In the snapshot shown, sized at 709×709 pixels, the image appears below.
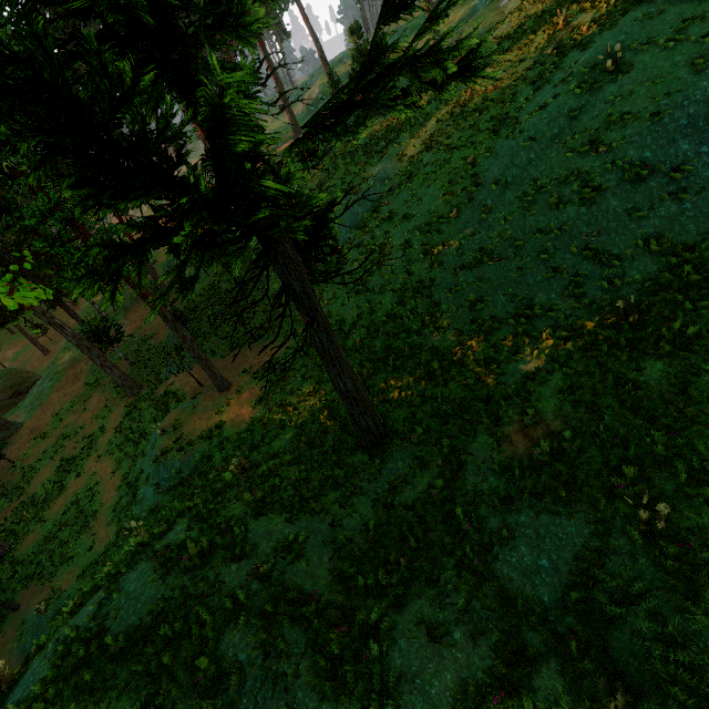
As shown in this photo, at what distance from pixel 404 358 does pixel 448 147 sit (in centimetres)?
1231

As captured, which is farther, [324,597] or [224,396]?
[224,396]

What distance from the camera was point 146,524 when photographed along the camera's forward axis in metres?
15.9

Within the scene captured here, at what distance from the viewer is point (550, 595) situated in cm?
609

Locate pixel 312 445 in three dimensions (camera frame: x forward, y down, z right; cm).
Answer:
(1362, 351, -160)

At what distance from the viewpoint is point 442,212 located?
16953 millimetres

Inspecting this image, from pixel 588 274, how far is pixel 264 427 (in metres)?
14.0

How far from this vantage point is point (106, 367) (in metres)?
26.7

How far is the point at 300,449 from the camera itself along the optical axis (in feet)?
46.1

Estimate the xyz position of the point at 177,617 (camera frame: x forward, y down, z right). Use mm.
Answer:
(7000, 5195, -3489)

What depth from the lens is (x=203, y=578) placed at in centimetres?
788

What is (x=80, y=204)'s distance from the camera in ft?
13.7

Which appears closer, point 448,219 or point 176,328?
point 448,219

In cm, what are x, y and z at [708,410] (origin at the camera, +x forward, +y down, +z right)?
(690, 109, 689)

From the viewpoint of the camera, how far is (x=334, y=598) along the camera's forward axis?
694cm

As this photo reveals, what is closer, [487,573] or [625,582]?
[625,582]

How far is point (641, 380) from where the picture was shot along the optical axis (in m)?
8.12

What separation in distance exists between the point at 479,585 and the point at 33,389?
149 feet

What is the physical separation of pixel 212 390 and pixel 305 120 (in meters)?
55.0

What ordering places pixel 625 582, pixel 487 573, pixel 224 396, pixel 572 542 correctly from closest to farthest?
1. pixel 625 582
2. pixel 572 542
3. pixel 487 573
4. pixel 224 396

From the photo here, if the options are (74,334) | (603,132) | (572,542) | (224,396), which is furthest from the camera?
(74,334)

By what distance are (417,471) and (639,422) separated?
536 cm

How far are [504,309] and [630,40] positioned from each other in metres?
10.4
